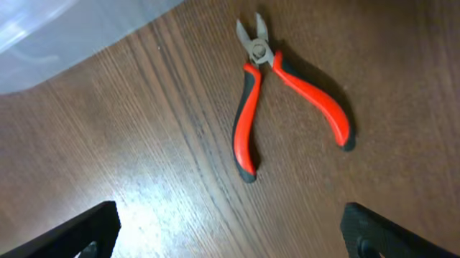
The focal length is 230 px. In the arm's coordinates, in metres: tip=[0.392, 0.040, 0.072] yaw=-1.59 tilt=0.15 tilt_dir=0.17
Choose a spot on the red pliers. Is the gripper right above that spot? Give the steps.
Red pliers: at (256, 46)
Spot straight below the gripper: (231, 147)
Gap right in the image: about 0.015 m
Gap up in the image: about 0.069 m
Image right, in the arm's axes = (cos(yaw), sin(yaw)) = (cos(-1.59), sin(-1.59)) = (-0.019, -1.000)
Image up, in the arm's axes = (-sin(yaw), cos(yaw)) = (1.000, -0.019)
Move = gap right * image right + gap up * image up = 0.015 * (-0.019, -1.000) + 0.069 * (1.000, -0.019) = (0.069, -0.016) m
Goal = tip + move = (0.392, 0.040) + (0.069, -0.016) = (0.461, 0.024) m
Length of the move = sqrt(0.069^2 + (-0.016)^2) = 0.071 m
Lined up (within 0.02 m)? 0.071 >= 0.02, so no
